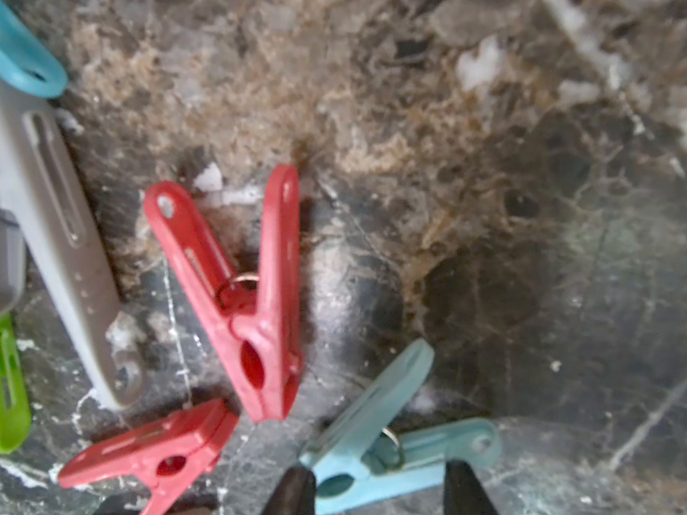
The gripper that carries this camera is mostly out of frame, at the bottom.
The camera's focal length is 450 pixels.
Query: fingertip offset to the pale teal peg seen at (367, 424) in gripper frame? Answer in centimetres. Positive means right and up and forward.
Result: [-0.3, +0.6, +1.0]
